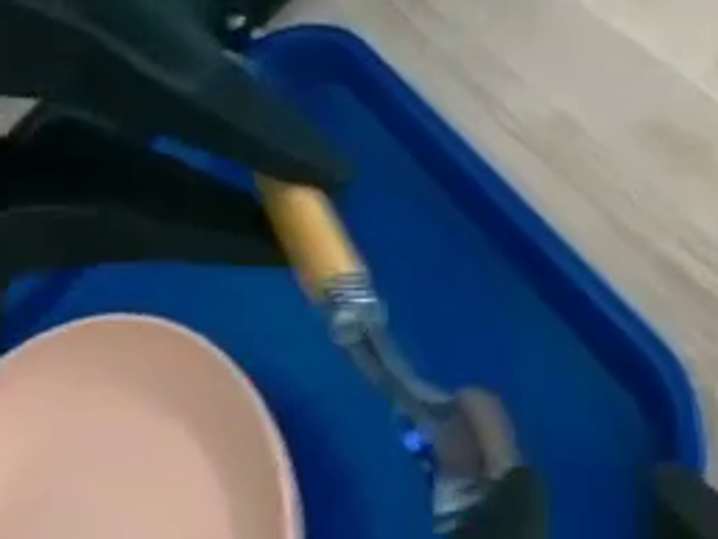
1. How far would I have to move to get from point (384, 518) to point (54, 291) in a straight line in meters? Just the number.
0.248
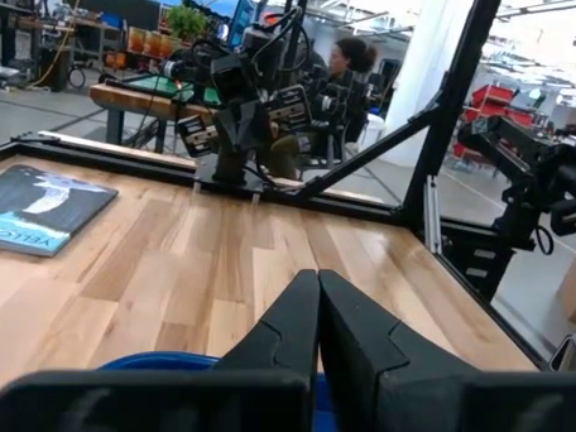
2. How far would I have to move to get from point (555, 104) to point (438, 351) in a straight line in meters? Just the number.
6.066
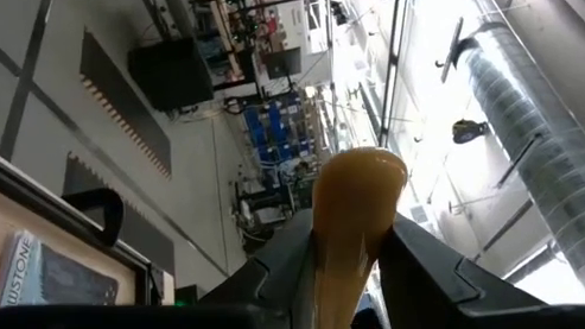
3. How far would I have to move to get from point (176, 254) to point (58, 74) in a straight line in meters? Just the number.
1.777
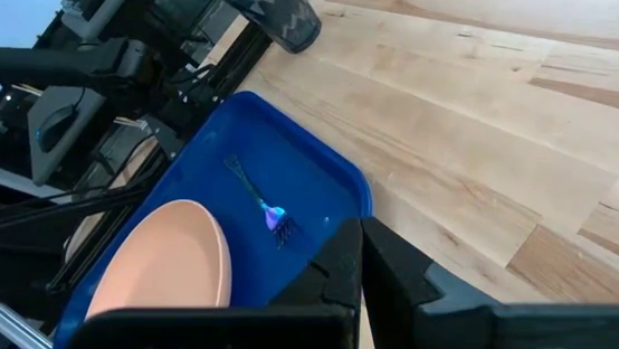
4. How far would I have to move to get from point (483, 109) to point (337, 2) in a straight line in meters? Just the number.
0.309
